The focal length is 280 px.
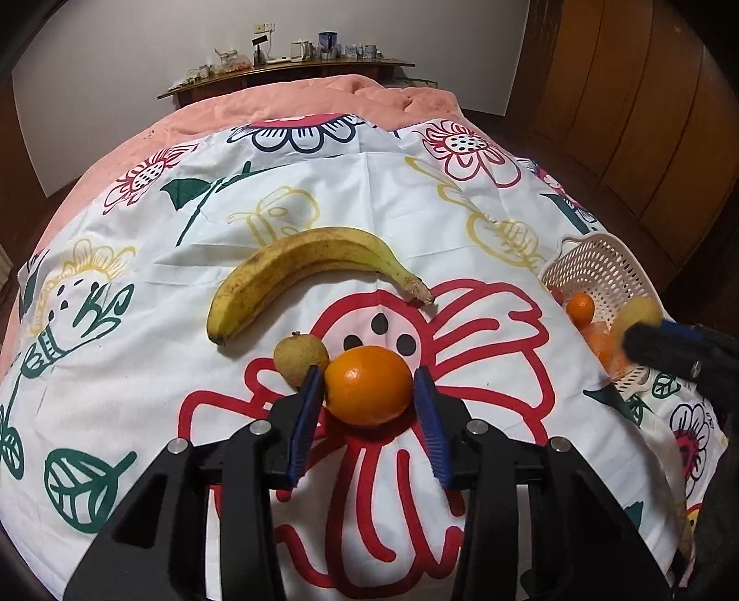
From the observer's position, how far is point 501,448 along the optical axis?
6.5cm

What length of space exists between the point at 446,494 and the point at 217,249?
19.4cm

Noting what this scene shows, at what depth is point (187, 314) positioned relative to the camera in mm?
142

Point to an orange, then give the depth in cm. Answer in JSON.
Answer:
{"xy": [368, 386], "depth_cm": 11.2}

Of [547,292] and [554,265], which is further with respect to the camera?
[554,265]

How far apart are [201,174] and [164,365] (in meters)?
0.28

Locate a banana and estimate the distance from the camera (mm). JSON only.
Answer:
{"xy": [296, 273], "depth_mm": 166}

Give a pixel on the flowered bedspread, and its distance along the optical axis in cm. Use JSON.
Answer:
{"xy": [416, 217], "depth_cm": 19.4}

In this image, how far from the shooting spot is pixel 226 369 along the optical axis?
0.431ft

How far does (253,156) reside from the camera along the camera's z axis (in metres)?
0.29

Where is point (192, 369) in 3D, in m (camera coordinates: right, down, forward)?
(-0.090, 0.034, 0.125)

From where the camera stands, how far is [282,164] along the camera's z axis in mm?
291

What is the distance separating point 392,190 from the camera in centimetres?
21.3

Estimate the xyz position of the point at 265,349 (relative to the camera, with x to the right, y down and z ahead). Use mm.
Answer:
(-54, 25, 145)

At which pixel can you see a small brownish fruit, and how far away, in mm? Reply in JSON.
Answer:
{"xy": [300, 361], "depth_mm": 126}

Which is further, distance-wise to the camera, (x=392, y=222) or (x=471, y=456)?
(x=392, y=222)

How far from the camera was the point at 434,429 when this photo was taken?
0.278 ft

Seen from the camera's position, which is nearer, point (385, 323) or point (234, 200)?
point (385, 323)

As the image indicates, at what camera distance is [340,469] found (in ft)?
0.37

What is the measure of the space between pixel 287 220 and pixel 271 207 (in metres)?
0.02

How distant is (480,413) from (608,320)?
0.29 metres
